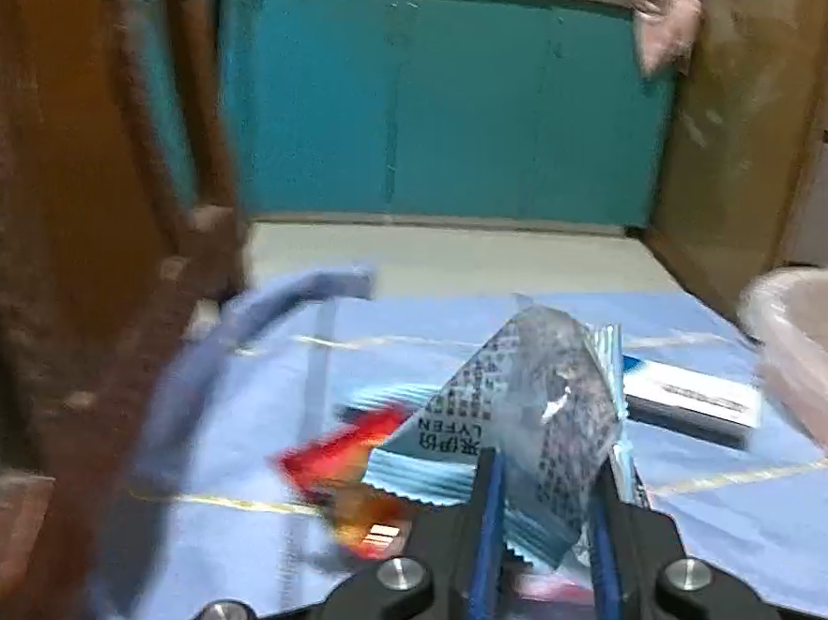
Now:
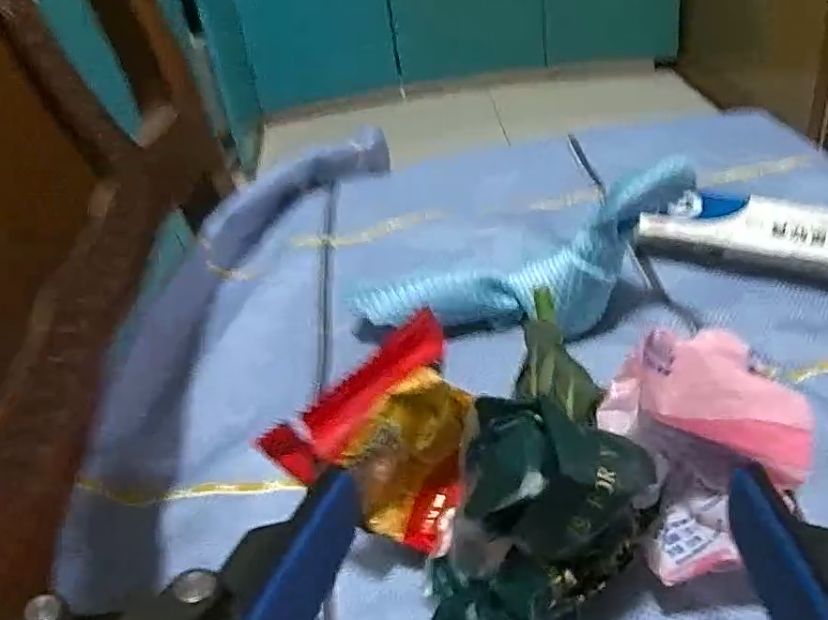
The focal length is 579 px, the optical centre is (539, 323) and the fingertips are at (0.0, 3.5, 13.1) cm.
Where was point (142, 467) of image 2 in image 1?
[157, 474]
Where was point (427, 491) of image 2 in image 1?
[377, 521]
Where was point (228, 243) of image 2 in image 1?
[242, 326]
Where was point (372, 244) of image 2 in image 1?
[358, 352]
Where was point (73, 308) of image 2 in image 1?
[149, 342]
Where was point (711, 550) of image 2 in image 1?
[574, 583]
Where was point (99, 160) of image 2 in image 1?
[173, 236]
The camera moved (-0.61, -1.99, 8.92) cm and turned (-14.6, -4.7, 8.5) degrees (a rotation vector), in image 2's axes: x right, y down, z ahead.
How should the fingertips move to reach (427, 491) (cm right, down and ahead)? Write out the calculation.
Same point in image 1: (377, 521)
Lens distortion: too large to triangulate
Depth by eye ≈ 17.3 cm
Right of the camera ≈ -3.5 cm
Down from the camera ≈ 5.3 cm
From the fingertips = (right, down, depth) − fingertips = (-3.5, 5.3, 17.3) − (0.0, 3.5, 13.1) = (-3.5, 1.8, 4.2) cm
Between the fingers? no
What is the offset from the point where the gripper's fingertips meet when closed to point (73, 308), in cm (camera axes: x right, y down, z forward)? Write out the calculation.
Same point in image 1: (149, 342)
Lens distortion: too large to triangulate
Depth by eye ≈ 15.5 cm
Right of the camera ≈ -16.5 cm
Down from the camera ≈ -0.5 cm
From the fingertips = (right, down, depth) − fingertips = (-16.5, -0.5, 15.5) − (0.0, 3.5, 13.1) = (-16.5, -4.0, 2.4) cm
Between the fingers? no
